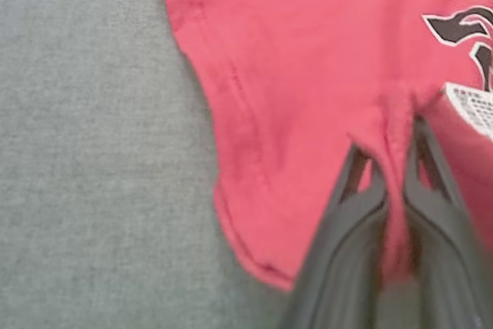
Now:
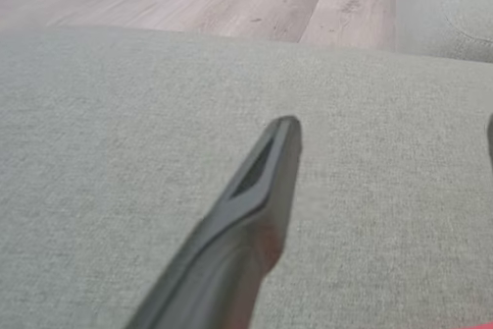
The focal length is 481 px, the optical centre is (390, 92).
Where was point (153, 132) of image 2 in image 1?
out of view
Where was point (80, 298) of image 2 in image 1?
out of view
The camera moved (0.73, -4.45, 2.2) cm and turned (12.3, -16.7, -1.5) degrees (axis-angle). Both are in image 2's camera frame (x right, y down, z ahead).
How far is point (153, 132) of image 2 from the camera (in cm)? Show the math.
In image 1: out of view, so can't triangulate
Depth by eye ≈ 28.2 cm
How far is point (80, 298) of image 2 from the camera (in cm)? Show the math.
In image 1: out of view, so can't triangulate
Depth by eye ≈ 18.7 cm
